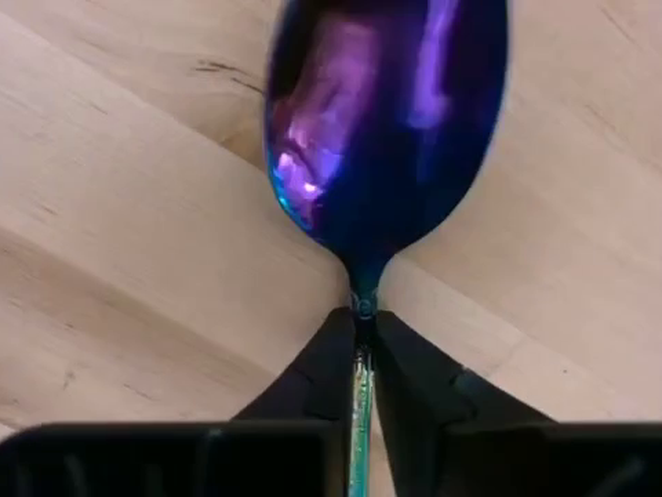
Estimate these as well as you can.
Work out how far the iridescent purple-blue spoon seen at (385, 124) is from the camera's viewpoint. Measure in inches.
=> Around 3.1 in.
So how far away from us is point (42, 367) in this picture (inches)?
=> Around 4.0 in.
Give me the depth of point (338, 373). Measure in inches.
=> Around 2.8 in.
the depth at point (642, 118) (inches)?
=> Around 3.4 in.
